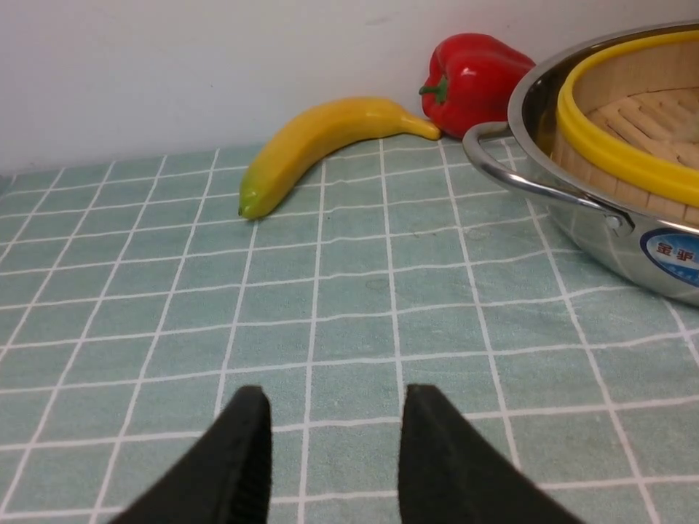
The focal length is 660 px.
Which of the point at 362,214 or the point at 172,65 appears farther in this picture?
the point at 172,65

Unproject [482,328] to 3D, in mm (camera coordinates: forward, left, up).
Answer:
(354, -71, -36)

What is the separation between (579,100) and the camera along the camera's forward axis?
1.360ft

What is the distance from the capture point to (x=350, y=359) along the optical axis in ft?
1.134

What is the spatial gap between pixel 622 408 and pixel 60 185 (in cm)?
46.0

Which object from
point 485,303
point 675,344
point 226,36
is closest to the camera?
point 675,344

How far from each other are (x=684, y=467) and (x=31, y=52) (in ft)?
1.731

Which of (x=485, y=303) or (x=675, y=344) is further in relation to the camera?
(x=485, y=303)

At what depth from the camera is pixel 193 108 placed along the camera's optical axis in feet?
1.827

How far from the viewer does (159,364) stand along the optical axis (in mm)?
358

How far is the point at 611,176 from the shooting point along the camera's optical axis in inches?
13.04

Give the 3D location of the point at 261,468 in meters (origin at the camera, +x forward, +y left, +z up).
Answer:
(0.097, 0.013, -0.031)

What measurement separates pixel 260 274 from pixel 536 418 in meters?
0.191

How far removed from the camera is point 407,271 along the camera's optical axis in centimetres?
40.0

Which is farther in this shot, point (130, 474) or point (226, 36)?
point (226, 36)

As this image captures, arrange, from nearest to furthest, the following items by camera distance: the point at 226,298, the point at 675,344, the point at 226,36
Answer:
the point at 675,344 → the point at 226,298 → the point at 226,36

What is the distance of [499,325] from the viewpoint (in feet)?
1.160

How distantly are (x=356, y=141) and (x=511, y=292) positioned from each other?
22.0 centimetres

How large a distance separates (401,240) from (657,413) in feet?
0.599

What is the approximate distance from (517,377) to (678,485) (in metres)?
0.081

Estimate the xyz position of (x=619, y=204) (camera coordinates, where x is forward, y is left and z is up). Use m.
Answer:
(0.308, -0.123, 0.026)

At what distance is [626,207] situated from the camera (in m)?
0.306

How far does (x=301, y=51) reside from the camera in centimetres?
52.9
